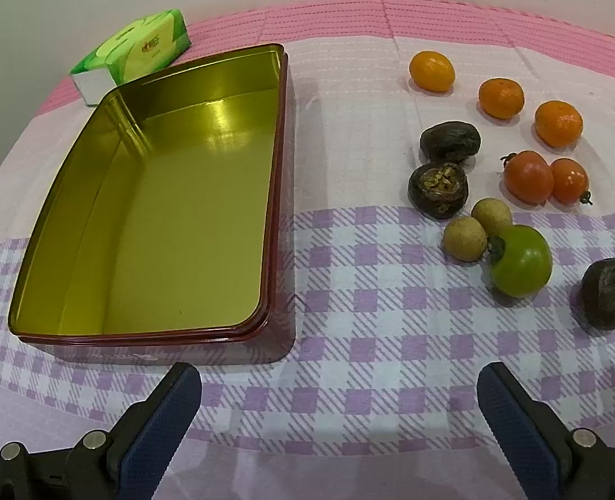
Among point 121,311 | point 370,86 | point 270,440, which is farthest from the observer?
point 370,86

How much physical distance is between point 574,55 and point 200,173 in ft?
1.528

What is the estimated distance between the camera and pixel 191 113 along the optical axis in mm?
289

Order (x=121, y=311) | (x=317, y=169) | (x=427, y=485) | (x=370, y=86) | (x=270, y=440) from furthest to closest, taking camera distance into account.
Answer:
(x=370, y=86) → (x=317, y=169) → (x=121, y=311) → (x=270, y=440) → (x=427, y=485)

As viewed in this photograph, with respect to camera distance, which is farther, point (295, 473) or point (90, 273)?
point (90, 273)

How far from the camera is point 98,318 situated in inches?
7.69

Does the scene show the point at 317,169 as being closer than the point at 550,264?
No

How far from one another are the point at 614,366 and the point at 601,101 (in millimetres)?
286

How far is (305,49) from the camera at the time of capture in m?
0.327

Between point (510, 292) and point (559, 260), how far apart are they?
0.056 meters

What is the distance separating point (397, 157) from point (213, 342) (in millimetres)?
169

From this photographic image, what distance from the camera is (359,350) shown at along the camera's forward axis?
0.163m

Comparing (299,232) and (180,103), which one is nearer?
(299,232)

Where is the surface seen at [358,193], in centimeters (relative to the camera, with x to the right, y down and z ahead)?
(3.1, -3.5, 21.2)

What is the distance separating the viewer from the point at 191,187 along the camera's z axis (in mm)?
239

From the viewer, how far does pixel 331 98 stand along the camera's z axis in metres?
0.271

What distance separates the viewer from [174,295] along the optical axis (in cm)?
19.5

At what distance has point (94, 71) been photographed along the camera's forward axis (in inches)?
11.93

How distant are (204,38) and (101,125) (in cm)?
23.3

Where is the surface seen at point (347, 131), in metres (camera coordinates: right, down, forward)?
(0.029, -0.088, 0.245)

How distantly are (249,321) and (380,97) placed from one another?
8.69 inches

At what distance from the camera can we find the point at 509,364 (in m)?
0.145

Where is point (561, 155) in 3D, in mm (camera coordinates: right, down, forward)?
(196, -77, 210)
